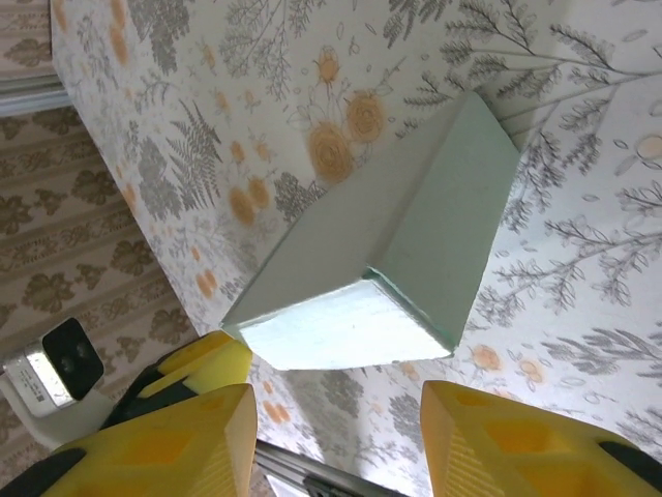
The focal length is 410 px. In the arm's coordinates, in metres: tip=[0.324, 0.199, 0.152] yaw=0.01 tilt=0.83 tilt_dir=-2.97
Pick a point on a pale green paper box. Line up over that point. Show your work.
Pale green paper box: pixel (370, 280)
Spot straight below the gripper: (570, 208)
Offset right in the image ~ -0.019 m
Offset up in the image ~ 0.009 m (as if seen from straight overhead; perspective puts the point's pixel below the landing spot)
Image right, in the arm's axes = (cos(yaw), sin(yaw)) = (cos(0.01), sin(0.01)) = (1.000, 0.010)
Image up, in the arm's axes = (-sin(yaw), cos(yaw)) = (-0.010, 1.000)
Move = offset right * image right + offset up * image up = -0.019 * (1.000, 0.010) + 0.009 * (-0.010, 1.000) = (-0.019, 0.009) m
Goal = tip + move = (0.324, 0.199) + (-0.019, 0.009) = (0.305, 0.208) m
Length of the move = sqrt((-0.019)**2 + 0.009**2) = 0.021 m
Lined up already (within 0.02 m)? 0.021 >= 0.02, so no
